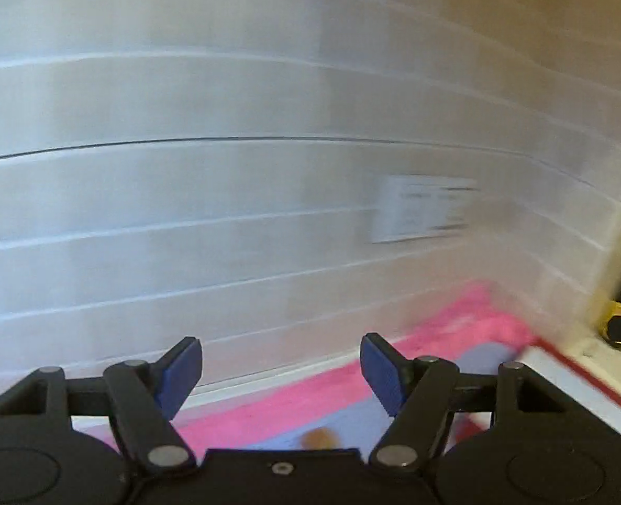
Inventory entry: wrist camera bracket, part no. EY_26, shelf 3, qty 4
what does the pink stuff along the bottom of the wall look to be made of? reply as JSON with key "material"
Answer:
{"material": "fabric"}
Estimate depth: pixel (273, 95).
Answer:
33cm
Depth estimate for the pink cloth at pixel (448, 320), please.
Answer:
65cm
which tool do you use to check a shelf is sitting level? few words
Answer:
A spirit level
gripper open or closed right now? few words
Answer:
Open, jaws apart
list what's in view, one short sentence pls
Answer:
A black gripper, a pale tiled wall with a white outlet or switch plate, pink and blue-grey cloth, a blurry brown item, and a yellow and black object at the right edge.
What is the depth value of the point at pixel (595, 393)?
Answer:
47cm
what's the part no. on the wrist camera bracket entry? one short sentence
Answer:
The part number is EY_26.
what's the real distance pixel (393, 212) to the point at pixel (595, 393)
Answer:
45cm
